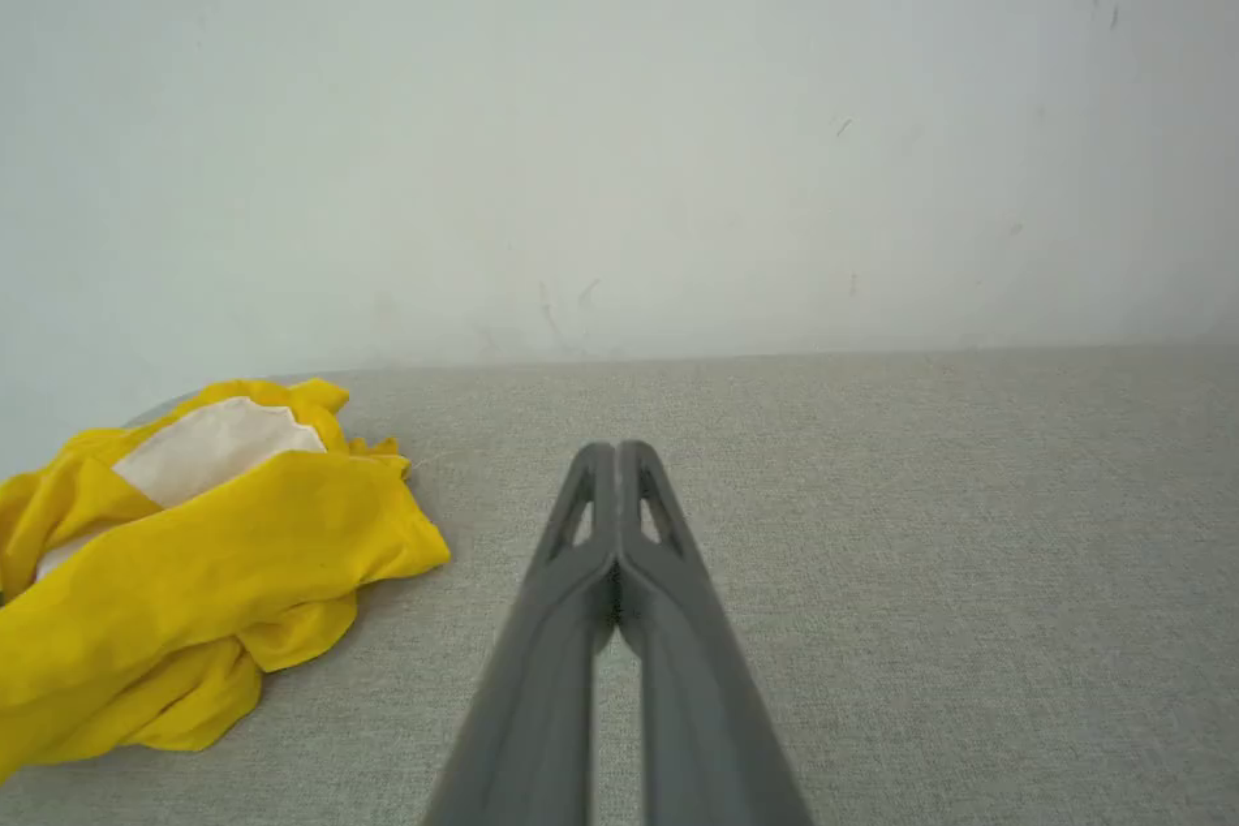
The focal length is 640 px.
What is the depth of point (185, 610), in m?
0.202
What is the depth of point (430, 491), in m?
0.320
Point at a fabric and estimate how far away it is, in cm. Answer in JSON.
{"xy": [1095, 563], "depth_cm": 25.9}
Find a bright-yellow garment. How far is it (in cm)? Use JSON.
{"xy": [198, 598], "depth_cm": 20.5}
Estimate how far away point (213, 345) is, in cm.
59.1
